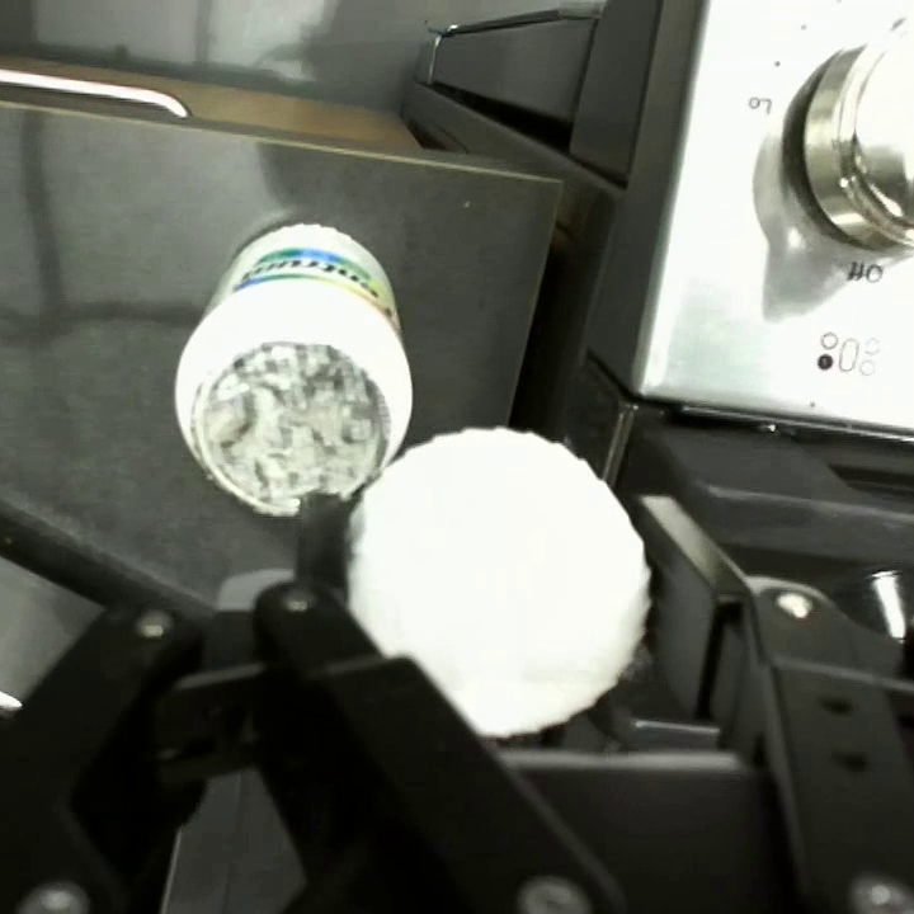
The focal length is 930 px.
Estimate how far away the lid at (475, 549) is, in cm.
16.0
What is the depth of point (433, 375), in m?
0.299
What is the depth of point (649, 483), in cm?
21.6
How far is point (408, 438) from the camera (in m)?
0.309
